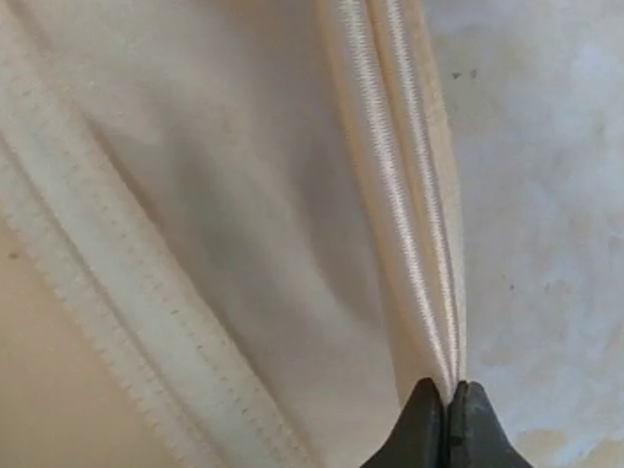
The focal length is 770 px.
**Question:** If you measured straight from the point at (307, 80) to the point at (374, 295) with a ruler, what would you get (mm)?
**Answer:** 54

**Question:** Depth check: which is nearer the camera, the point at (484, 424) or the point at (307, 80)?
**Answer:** point at (484, 424)

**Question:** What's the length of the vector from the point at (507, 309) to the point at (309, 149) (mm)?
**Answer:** 70

